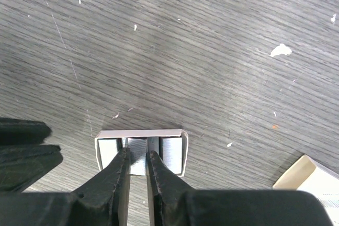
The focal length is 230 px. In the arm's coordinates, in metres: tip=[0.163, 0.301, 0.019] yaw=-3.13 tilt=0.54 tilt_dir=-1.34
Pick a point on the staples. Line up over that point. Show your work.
Staples: at (136, 146)
Going straight down, the gripper lands at: (138, 155)
Gap right in the picture: about -0.001 m
Gap up in the picture: about 0.008 m
Picture right, in the arm's axes = (cos(yaw), sin(yaw)) = (cos(-3.13), sin(-3.13)) = (-1.000, -0.012)
Picture up, in the arm's axes = (-sin(yaw), cos(yaw)) = (0.012, -1.000)
Move = gap right * picture right + gap up * picture up = -0.001 * (-1.000, -0.012) + 0.008 * (0.012, -1.000) = (0.001, -0.008) m
New position = tip + move = (0.163, 0.301) + (0.001, -0.008) = (0.164, 0.293) m
Distance to move = sqrt(0.001^2 + (-0.008)^2) = 0.008 m
Lined up before moving (within 0.02 m)? 0.008 < 0.02, so yes
